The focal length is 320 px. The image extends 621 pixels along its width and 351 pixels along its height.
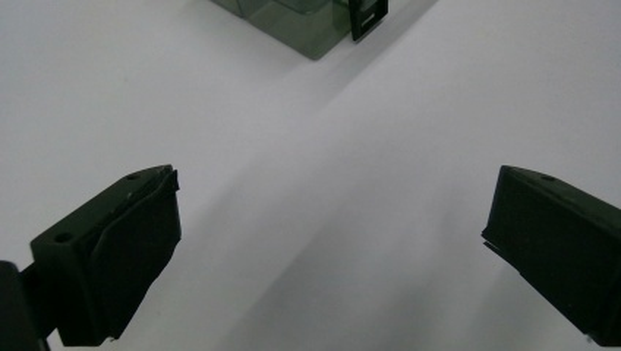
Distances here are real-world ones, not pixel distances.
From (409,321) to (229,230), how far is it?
0.081 m

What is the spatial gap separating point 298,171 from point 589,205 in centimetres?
10.4

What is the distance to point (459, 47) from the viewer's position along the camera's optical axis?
170 millimetres

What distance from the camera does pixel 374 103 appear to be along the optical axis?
0.161 metres

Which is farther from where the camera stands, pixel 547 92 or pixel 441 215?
pixel 547 92

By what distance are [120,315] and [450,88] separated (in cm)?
16.1

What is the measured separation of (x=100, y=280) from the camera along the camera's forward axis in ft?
0.199

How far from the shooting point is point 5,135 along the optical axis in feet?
0.612

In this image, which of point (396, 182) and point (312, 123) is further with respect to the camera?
point (312, 123)

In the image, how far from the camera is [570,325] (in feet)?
0.354

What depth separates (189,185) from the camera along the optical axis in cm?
15.3

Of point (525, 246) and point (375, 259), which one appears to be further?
point (375, 259)

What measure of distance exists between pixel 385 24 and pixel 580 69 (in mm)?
100

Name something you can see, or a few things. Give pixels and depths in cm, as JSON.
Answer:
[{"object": "box", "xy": [312, 24], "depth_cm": 15.6}]

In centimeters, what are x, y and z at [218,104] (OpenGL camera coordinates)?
(-5.0, 3.9, -17.4)

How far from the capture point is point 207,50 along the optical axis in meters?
0.196

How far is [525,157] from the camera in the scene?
137 millimetres

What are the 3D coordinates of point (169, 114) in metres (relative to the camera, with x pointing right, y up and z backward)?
(-0.078, 0.034, -0.176)
